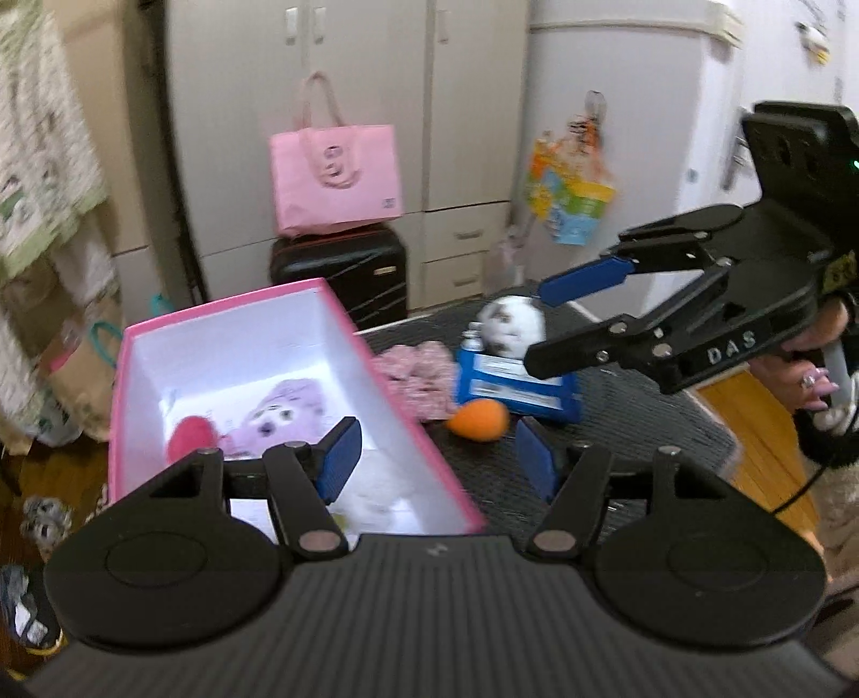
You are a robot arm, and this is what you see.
Taking the camera as the origin, where is the blue packet? Express it as x, y, z in m along x right, y down, z forward.
(0.085, 0.054, 0.409)

Where would the white spotted ball be in the camera's coordinate system (x right, y down, z forward)? Give x, y, z in m.
(0.084, -0.008, 0.419)

What translation vector, in m, points from the camera to the orange soft egg? Axes: x right, y down, z forward.
(0.040, 0.078, 0.352)

